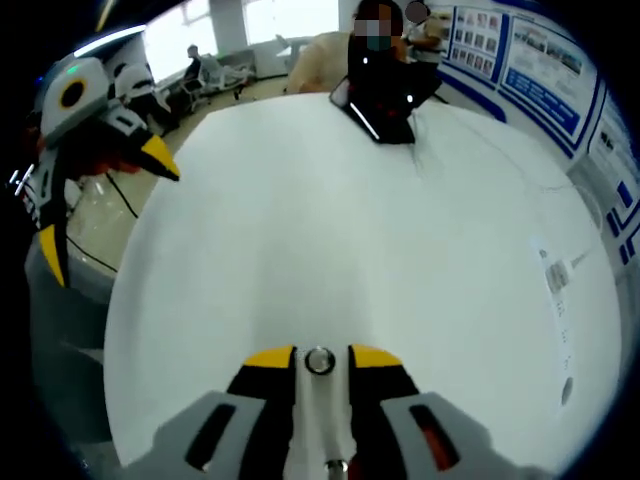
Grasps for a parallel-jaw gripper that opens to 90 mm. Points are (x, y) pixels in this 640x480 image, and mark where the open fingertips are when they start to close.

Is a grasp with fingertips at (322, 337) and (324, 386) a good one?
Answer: Yes

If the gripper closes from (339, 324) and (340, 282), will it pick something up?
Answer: No

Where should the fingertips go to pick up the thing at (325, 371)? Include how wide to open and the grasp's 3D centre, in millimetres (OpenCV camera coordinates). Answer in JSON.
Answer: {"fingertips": [[313, 334], [328, 387]], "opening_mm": 37, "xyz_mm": [-2, 71, 117]}

